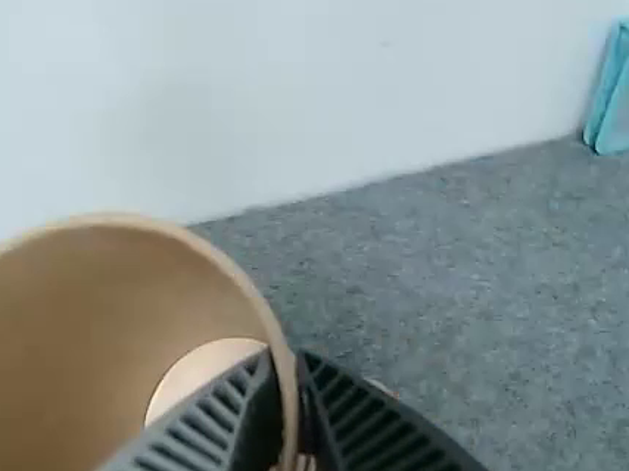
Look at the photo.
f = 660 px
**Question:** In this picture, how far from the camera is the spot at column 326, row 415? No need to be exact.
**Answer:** 11cm

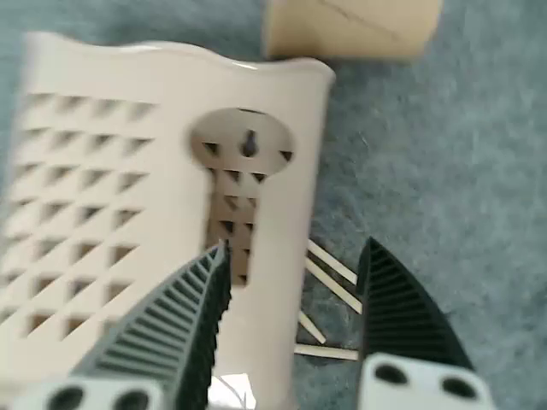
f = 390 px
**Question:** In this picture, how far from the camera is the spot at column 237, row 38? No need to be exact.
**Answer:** 26cm

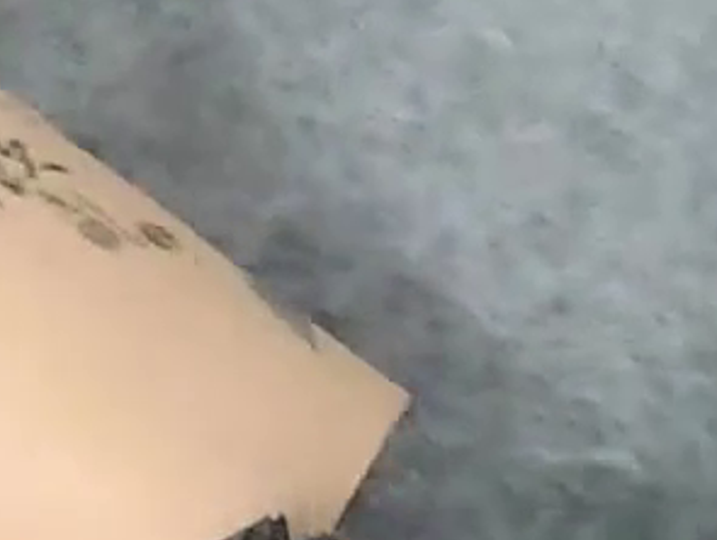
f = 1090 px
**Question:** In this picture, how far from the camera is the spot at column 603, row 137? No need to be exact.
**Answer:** 20cm

